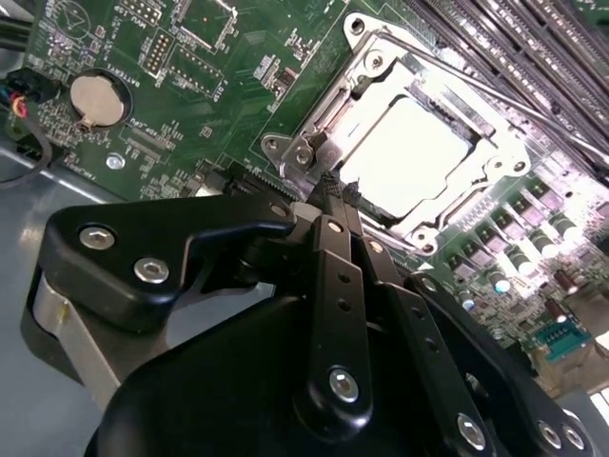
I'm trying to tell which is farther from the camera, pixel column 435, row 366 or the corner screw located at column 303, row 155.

The corner screw located at column 303, row 155

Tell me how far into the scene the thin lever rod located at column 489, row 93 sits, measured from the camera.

About 14.7 centimetres

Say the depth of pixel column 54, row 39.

About 13.8 centimetres

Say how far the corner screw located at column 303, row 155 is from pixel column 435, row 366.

About 10.3 centimetres

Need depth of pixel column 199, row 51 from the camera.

About 14.1 centimetres

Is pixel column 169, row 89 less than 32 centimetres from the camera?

Yep

